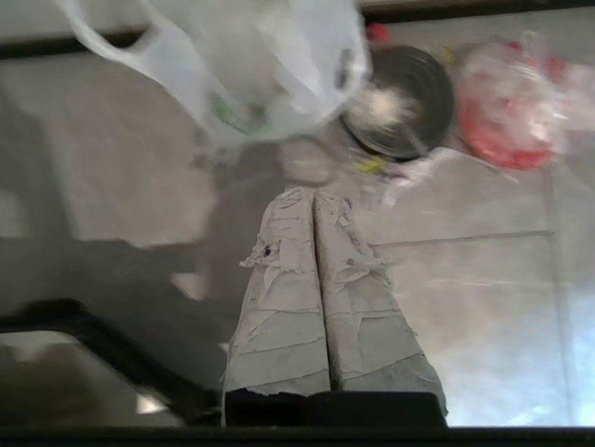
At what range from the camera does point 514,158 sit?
61.8 centimetres

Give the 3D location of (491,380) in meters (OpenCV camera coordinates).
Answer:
(0.307, 0.249, 0.644)

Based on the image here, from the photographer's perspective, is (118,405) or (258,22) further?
(258,22)

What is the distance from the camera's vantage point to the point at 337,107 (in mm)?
459

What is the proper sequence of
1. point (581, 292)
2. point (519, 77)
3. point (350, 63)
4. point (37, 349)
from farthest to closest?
point (581, 292) > point (519, 77) > point (350, 63) > point (37, 349)

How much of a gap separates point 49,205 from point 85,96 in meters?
0.190

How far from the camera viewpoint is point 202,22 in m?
0.457

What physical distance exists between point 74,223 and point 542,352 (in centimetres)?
78.2

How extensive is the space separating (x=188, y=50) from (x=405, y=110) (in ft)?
1.059

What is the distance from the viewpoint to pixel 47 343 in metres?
0.378

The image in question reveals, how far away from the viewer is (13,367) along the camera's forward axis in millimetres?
377

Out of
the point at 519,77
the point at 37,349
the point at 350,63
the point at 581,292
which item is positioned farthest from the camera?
the point at 581,292

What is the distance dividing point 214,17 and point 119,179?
30.9 centimetres

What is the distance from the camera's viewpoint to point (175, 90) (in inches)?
17.70

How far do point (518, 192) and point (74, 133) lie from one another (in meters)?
0.734

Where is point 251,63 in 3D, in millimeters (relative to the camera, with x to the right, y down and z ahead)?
(-59, -204, 506)

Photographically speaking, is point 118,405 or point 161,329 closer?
point 118,405

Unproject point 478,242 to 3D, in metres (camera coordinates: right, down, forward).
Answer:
(0.289, 0.030, 0.655)

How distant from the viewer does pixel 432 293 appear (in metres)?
0.648

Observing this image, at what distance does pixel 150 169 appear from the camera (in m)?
0.637

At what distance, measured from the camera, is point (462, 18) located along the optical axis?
26.61 inches

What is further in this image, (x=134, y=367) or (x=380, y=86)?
(x=380, y=86)

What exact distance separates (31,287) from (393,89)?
25.48 inches
